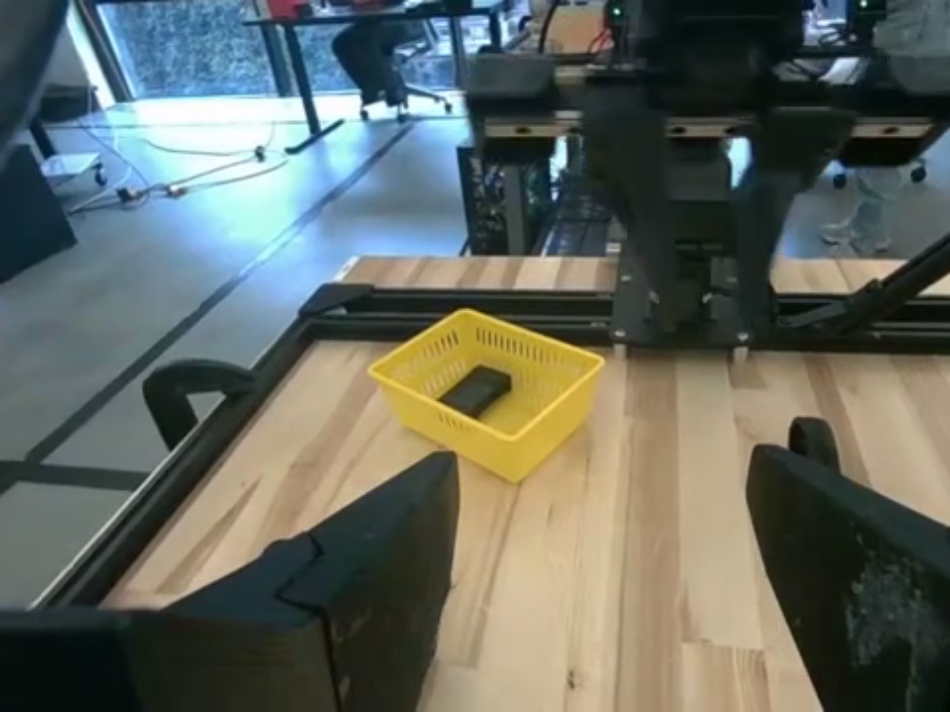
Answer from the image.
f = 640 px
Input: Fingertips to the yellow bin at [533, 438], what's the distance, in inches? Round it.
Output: 13 inches
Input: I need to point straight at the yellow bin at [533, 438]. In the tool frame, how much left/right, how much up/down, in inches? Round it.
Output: 1 inch to the left, 6 inches down
